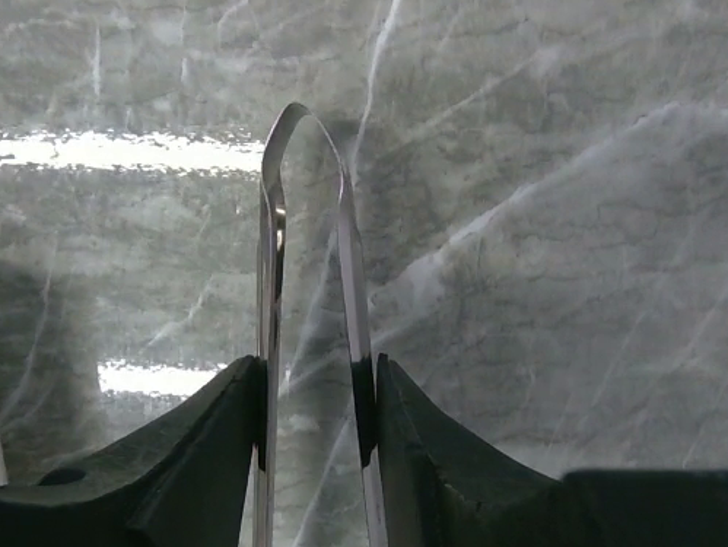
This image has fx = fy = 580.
Compute the norm of the vector from the spot at pixel (356, 533) to the spot at pixel (308, 242). Give it in millimeters. A rough figure will do. Format: JSON
Answer:
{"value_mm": 93}
Where along the depth axis is the spot at pixel (219, 482), counting from the camera? Give it in millimeters. A rough figure will do. Format: JSON
Answer:
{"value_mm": 103}
Looking at this photo, what's the depth of the spot at pixel (428, 8)? Give it in millimeters. A rough figure will do. Format: JSON
Answer:
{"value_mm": 151}
